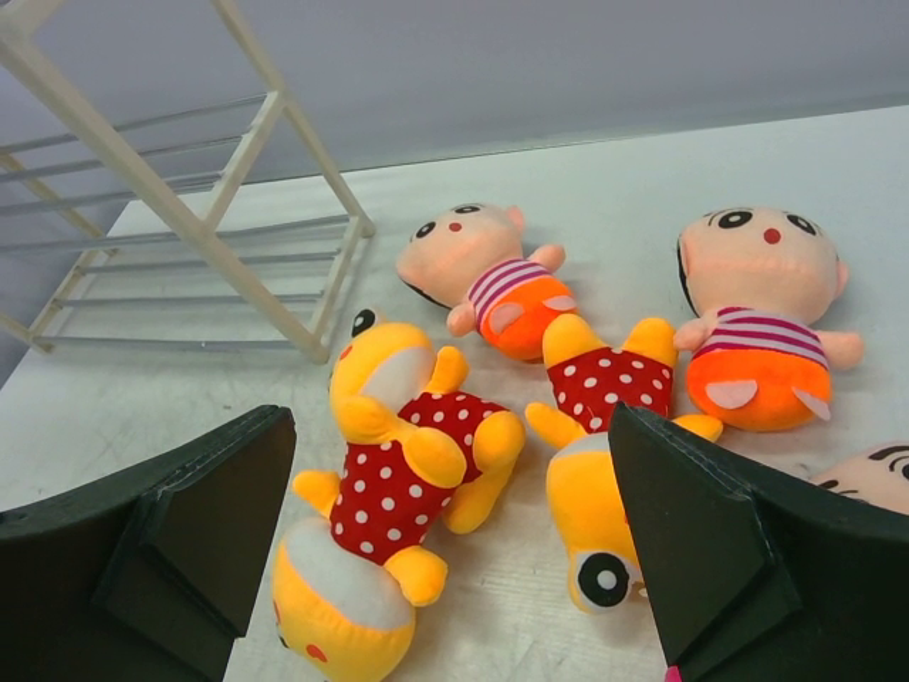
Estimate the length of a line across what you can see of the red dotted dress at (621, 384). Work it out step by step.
True size ≈ 8.5 cm
Opposite edges: (557, 400), (672, 373)
Size in pixels = √((672 − 557)² + (400 − 373)²) = 118 px
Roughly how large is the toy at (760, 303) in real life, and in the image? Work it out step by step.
True size ≈ 15.7 cm
Opposite edges: (741, 209), (786, 427)
Size in pixels = √((786 − 741)² + (427 − 209)²) = 223 px
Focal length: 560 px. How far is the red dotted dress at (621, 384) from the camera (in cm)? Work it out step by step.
Depth = focal length × true size ÷ size in pixels = 560 × 8.5 ÷ 118 = 40.3 cm
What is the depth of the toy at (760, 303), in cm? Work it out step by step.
Depth = focal length × true size ÷ size in pixels = 560 × 15.7 ÷ 223 = 39.4 cm
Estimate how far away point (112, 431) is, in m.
0.618
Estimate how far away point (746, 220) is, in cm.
39.5
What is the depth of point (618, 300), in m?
0.501
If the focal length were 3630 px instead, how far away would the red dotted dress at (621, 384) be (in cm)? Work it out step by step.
Depth = focal length × true size ÷ size in pixels = 3630 × 8.5 ÷ 118 = 261.5 cm
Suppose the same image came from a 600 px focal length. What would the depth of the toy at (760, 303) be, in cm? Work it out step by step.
Depth = focal length × true size ÷ size in pixels = 600 × 15.7 ÷ 223 = 42.2 cm
